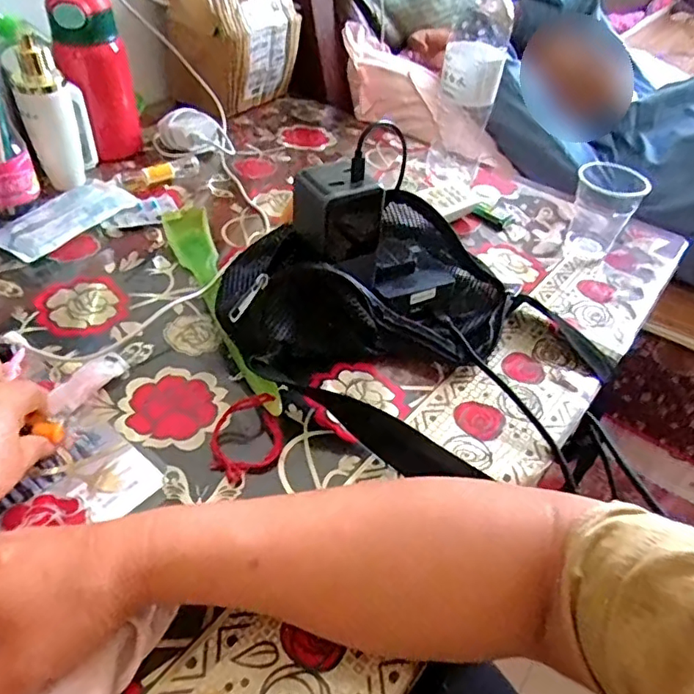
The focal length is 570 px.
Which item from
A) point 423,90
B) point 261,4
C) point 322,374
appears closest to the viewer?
point 322,374

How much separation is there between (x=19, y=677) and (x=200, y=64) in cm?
69.5

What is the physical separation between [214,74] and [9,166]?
11.77 inches

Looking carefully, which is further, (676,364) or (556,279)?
(676,364)

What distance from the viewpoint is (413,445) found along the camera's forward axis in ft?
1.26

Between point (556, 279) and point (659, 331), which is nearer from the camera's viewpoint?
point (556, 279)

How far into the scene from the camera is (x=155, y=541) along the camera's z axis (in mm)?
274

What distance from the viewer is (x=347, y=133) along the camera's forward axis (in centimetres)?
78.2

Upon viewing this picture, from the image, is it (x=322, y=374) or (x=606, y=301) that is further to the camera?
(x=606, y=301)

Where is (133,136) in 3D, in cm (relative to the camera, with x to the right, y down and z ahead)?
(-25.7, -25.5, 68.6)

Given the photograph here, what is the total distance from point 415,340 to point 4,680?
335 millimetres

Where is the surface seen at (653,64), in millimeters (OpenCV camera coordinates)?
(758, -700, 1406)

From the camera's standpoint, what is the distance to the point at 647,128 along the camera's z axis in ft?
2.84

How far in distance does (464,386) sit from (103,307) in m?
0.31

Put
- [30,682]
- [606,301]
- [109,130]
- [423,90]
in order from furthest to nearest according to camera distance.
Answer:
1. [423,90]
2. [109,130]
3. [606,301]
4. [30,682]

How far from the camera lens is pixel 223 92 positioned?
2.463 feet

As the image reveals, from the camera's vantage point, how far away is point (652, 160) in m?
0.86

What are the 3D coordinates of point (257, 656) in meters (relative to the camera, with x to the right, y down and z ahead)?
(-0.047, 0.164, 0.300)

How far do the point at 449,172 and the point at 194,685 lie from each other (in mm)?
602

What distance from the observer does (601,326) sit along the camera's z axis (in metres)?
0.52

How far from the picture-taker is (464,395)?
44.6cm

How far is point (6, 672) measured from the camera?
0.793ft

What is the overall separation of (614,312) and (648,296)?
5.1 centimetres
